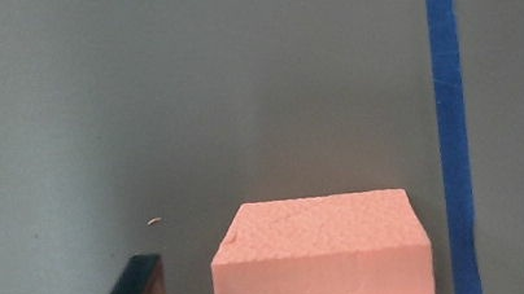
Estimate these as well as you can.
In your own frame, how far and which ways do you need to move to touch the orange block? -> 6 millimetres to the left, 5 millimetres down, 0 millimetres forward
